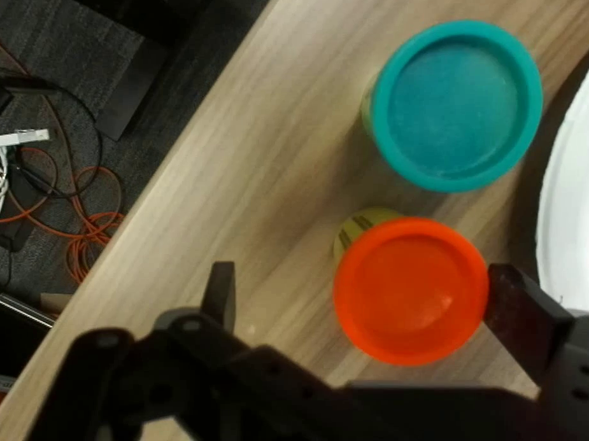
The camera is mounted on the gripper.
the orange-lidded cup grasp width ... 5.1 cm.
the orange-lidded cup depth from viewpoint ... 15.8 cm.
